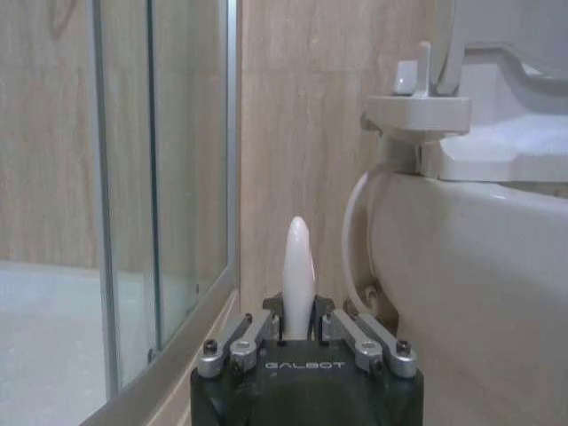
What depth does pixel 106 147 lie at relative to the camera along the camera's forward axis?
39.2 centimetres

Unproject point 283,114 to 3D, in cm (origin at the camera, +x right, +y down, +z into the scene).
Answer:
(-1.2, -21.2, 77.2)

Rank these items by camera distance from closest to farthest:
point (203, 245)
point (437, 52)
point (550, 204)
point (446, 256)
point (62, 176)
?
point (550, 204) → point (446, 256) → point (437, 52) → point (203, 245) → point (62, 176)

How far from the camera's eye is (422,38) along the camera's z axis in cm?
71.9

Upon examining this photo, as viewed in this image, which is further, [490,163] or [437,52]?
[437,52]

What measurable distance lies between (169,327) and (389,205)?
0.460 m

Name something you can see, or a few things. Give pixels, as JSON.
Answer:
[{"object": "toilet brush", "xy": [299, 276]}]

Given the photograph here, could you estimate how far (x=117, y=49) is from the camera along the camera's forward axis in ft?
1.272

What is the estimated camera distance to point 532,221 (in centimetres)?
26.4

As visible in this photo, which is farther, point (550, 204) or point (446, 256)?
point (446, 256)

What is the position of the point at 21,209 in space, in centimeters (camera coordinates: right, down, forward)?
(-83.0, -2.3, 87.8)

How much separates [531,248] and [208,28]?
0.698 meters

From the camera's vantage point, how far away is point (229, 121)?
77.2 centimetres

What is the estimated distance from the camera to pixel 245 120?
78.5cm

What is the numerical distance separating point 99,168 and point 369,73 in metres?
0.636

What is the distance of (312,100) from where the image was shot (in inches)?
29.97

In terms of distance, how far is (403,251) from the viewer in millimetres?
489

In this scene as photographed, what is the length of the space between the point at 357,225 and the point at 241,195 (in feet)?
1.109
